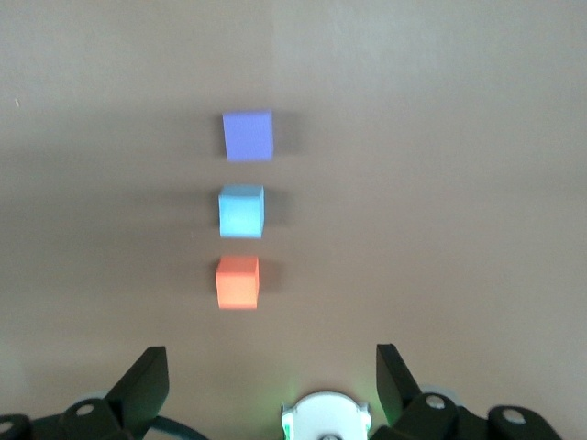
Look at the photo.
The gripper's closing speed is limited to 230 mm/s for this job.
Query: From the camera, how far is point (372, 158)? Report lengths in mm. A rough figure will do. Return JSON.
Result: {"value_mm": 542}
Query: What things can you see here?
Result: Three coloured cubes, two black gripper fingers, a white rounded part with a green glow
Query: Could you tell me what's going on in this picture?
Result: A robot gripper with two black fingers is above a plain greyish surface where three colourful cubes sit in a line.
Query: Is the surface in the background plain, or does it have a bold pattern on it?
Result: Plain, no bold pattern
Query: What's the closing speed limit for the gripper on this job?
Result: 230 mm/s
